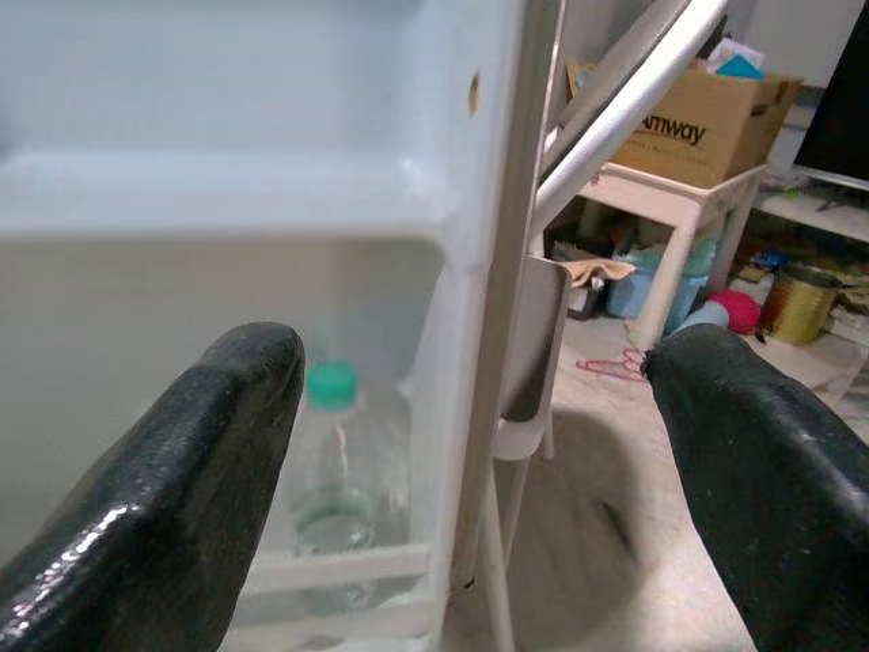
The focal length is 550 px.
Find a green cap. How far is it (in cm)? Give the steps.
Location: (330, 383)
Edges: (331, 363), (331, 410)
Size in the image = 410 − 363 = 47 px
Physical size ≈ 2.9 cm
Depth = focal length × physical size ÷ size in the image = 550 × 2.9 ÷ 47 = 33.9 cm
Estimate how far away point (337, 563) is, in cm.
33.2
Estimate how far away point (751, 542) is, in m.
0.07
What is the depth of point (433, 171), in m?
0.26
